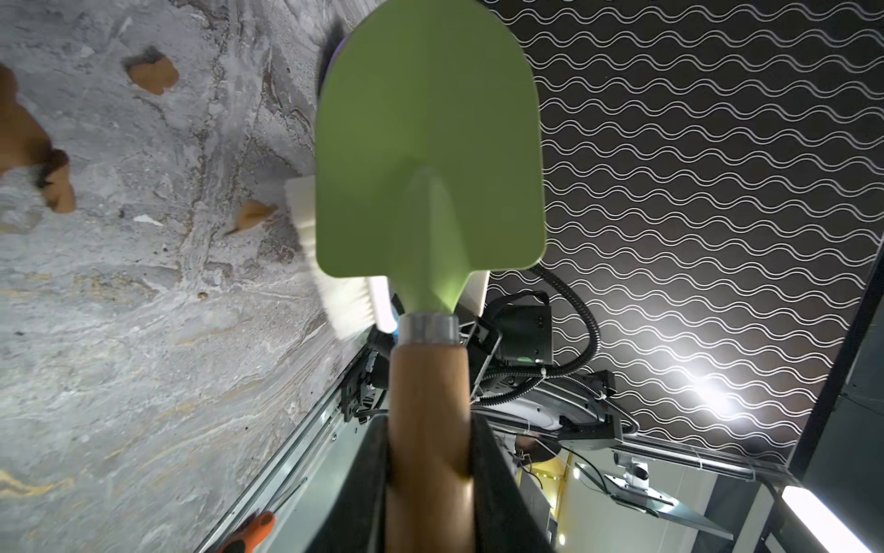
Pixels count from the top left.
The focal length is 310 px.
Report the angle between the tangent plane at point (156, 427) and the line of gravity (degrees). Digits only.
90
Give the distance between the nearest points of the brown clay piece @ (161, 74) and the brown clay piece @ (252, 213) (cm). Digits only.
8.6
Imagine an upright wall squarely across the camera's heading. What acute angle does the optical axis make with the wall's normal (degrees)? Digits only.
9
